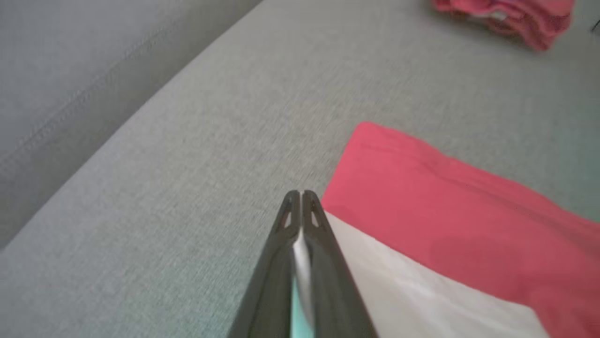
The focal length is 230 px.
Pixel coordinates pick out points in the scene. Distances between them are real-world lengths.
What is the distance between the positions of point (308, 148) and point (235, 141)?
53mm

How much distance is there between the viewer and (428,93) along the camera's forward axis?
0.184 meters

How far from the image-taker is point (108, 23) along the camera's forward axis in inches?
10.46

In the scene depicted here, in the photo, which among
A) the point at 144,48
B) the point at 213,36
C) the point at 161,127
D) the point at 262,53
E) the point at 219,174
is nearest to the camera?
the point at 219,174

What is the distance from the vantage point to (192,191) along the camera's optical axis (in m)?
0.146

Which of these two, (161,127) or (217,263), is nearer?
(217,263)

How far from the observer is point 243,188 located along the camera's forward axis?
0.145 m

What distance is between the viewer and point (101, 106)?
10.05 inches

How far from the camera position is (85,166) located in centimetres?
18.1

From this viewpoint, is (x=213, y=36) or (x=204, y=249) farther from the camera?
(x=213, y=36)

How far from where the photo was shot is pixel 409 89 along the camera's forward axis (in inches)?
7.27

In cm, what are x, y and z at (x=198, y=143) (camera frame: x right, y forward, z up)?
(-7.3, 16.4, 2.6)

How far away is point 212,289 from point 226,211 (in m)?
0.043

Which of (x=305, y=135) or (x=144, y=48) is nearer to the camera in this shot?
(x=305, y=135)

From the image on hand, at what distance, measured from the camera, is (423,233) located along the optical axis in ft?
0.415

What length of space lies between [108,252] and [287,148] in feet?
0.413

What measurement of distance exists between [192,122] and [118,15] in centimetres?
23.7

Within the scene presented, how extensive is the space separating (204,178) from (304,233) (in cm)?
9.8

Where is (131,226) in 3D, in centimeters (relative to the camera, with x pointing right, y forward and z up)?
(-10.4, 13.8, -2.9)

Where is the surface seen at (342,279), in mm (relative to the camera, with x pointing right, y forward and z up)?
(12, 63, -27)

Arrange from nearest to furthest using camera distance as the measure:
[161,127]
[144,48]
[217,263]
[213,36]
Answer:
[217,263]
[161,127]
[144,48]
[213,36]

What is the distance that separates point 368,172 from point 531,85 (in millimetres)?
201

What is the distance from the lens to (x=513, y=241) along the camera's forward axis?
0.403ft
